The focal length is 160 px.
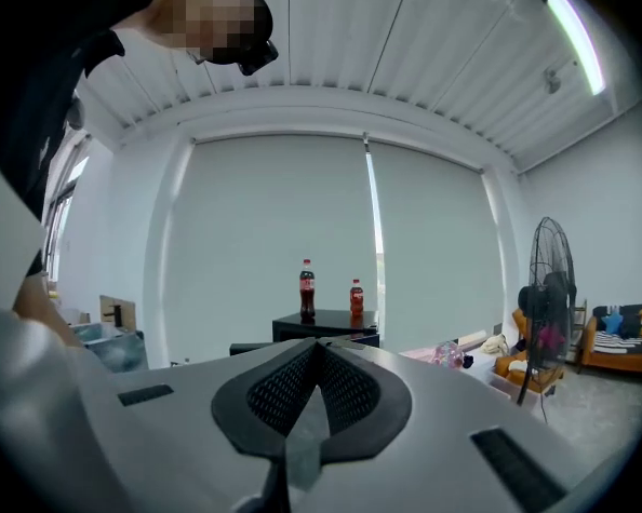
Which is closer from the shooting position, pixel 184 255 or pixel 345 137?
pixel 184 255

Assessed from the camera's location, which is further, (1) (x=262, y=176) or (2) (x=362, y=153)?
(2) (x=362, y=153)

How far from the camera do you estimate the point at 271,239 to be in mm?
1116

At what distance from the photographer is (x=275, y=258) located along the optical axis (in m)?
1.102

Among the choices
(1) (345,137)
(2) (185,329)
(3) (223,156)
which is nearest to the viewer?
(2) (185,329)

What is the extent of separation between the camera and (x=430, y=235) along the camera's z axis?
1.247 metres

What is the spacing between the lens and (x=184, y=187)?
109.5 cm

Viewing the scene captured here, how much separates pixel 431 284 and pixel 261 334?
1.372 meters

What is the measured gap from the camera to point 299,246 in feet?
3.707

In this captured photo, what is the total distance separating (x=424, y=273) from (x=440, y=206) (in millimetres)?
684

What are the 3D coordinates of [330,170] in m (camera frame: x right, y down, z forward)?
(0.076, -0.707, 1.240)

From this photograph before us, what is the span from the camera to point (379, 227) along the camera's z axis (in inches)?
47.59

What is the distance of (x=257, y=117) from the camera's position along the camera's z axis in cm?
110.8

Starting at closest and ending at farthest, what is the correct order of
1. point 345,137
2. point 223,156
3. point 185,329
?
point 185,329, point 223,156, point 345,137

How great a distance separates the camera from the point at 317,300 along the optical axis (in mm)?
1093

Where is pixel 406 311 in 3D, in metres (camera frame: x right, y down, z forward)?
(0.661, 0.423, 1.136)

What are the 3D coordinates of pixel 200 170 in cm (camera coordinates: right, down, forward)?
(-104.8, -75.8, 113.0)

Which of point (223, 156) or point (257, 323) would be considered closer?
point (257, 323)

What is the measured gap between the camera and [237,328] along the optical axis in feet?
3.309

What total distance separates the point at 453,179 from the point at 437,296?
1273 millimetres

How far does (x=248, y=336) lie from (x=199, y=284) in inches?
20.45

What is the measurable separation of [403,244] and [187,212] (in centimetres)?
175.6

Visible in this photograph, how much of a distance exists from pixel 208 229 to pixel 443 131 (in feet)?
7.860
